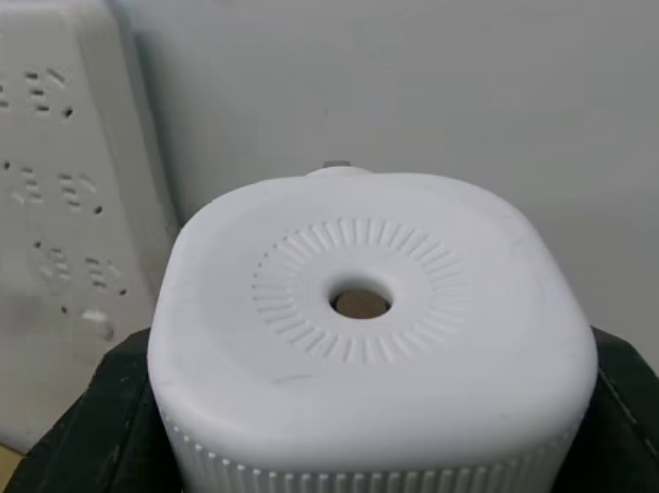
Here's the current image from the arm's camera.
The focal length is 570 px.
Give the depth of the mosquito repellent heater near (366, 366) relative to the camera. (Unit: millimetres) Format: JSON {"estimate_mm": 65}
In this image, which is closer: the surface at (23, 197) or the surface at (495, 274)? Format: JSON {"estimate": "surface at (495, 274)"}
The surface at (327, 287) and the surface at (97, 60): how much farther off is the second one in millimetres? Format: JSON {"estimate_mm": 142}
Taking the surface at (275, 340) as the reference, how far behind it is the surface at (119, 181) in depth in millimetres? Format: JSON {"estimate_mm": 172}
